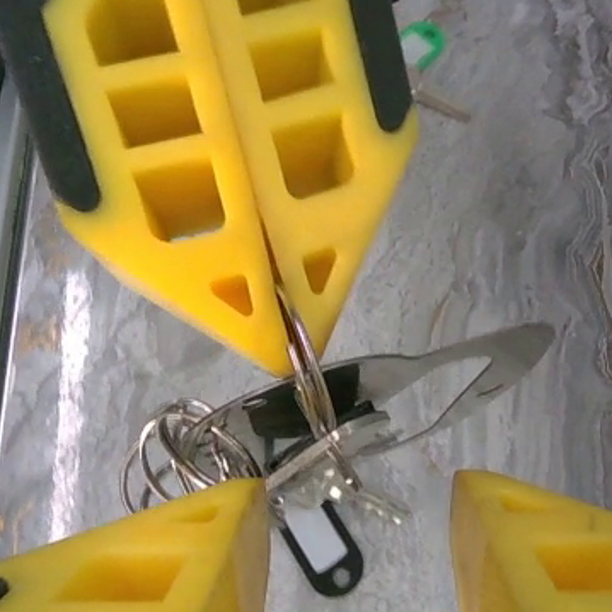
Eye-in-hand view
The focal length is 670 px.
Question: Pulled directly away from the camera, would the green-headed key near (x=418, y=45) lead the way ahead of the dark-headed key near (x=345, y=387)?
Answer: yes

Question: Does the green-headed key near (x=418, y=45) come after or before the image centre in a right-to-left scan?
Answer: before

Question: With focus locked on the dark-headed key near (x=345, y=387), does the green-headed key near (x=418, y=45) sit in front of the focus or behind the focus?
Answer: behind the focus

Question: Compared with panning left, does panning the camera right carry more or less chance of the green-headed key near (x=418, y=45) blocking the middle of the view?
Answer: more

